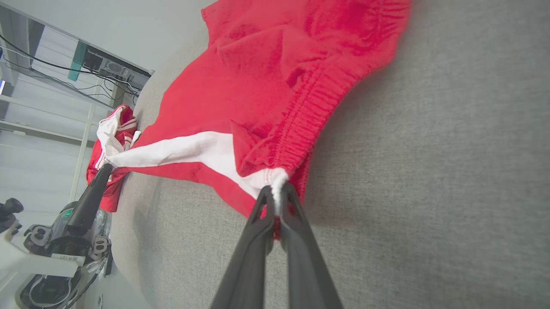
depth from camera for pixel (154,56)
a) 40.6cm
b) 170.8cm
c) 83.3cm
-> c
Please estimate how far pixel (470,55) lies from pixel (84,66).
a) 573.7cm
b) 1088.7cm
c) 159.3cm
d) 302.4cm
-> c
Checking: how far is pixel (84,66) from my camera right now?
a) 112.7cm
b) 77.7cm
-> a
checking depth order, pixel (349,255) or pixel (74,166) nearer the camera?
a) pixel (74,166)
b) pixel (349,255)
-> b
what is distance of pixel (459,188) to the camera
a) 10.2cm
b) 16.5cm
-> a
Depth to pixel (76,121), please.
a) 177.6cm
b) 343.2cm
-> a
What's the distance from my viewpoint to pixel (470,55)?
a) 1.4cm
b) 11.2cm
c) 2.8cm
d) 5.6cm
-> b
